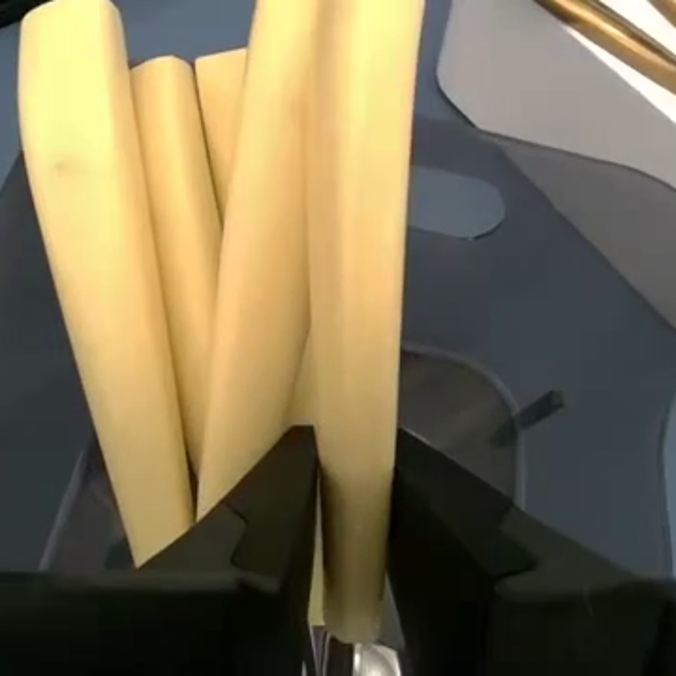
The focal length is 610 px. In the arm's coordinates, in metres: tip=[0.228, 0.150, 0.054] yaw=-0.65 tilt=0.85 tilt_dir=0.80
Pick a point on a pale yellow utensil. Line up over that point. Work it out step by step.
Pale yellow utensil: pixel (359, 282)
Spot straight below the gripper: (341, 450)
Offset right in the picture: about -0.005 m (measured parallel to the ground, though from here the point appears right of the landing spot)
Offset up in the picture: about 0.009 m
Picture right, in the arm's axes = (cos(yaw), sin(yaw)) = (cos(-0.65), sin(-0.65)) = (0.796, -0.605)
Picture up, in the arm's axes = (-sin(yaw), cos(yaw)) = (0.605, 0.796)
Move = offset right * picture right + offset up * picture up = -0.005 * (0.796, -0.605) + 0.009 * (0.605, 0.796) = (0.001, 0.010) m
New position = tip + move = (0.228, 0.150) + (0.001, 0.010) = (0.229, 0.160) m
Length of the move = sqrt(0.001^2 + 0.010^2) = 0.010 m
Lined up to begin with (within 0.02 m)? 0.010 < 0.02, so yes
